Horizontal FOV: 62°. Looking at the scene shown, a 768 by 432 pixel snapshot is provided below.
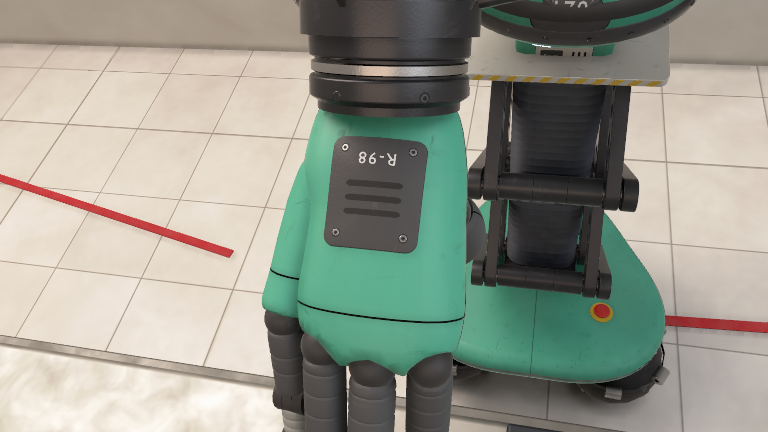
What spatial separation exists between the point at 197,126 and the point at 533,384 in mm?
1464

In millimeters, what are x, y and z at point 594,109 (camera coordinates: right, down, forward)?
(332, -168, 1007)

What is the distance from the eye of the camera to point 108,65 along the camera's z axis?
258.3 cm

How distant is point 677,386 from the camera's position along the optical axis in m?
1.517

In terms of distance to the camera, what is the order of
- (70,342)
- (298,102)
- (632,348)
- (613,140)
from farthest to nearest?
(298,102), (70,342), (632,348), (613,140)

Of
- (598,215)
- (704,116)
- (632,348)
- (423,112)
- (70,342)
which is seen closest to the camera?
(423,112)

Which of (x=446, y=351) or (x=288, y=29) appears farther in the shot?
(x=288, y=29)

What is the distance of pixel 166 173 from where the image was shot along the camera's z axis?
2.171m

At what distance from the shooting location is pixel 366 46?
209 millimetres

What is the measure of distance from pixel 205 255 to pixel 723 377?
4.717ft

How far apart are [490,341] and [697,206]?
2.778 ft

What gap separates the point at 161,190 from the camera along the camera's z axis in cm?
212.7

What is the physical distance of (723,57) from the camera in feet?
6.907

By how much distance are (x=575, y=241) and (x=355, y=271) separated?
45.97 inches

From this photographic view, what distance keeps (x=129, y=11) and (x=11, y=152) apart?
0.691m

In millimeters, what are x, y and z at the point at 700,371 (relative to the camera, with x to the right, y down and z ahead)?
(759, 373, 1531)

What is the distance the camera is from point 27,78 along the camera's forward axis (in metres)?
2.604

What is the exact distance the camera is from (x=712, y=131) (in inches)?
77.32

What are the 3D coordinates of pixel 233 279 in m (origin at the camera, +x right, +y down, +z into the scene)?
(-0.442, 0.186, 1.872)

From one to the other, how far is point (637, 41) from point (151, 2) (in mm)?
2040

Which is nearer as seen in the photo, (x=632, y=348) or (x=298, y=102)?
(x=632, y=348)

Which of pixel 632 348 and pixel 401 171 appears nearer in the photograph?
pixel 401 171

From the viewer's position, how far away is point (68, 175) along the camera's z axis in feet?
7.315
